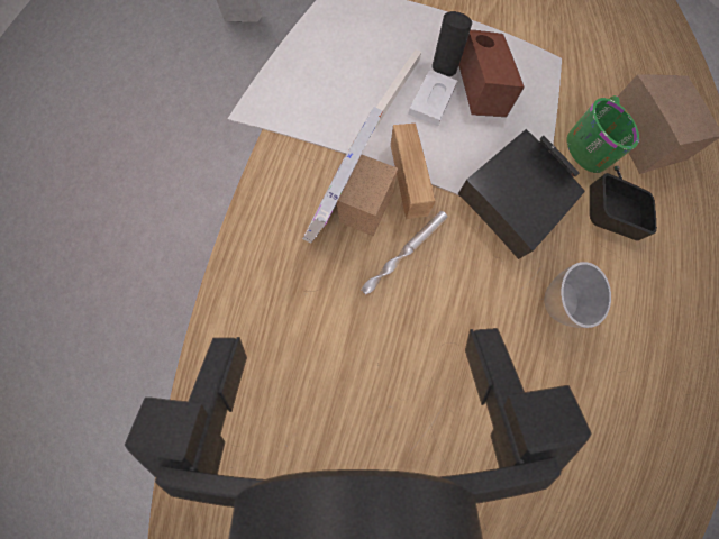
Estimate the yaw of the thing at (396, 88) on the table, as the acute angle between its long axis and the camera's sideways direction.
63 degrees.
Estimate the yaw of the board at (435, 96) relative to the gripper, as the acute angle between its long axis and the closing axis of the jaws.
63 degrees.
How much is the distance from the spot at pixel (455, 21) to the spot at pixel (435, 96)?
9.5 centimetres.
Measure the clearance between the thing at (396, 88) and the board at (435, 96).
2.0 centimetres.
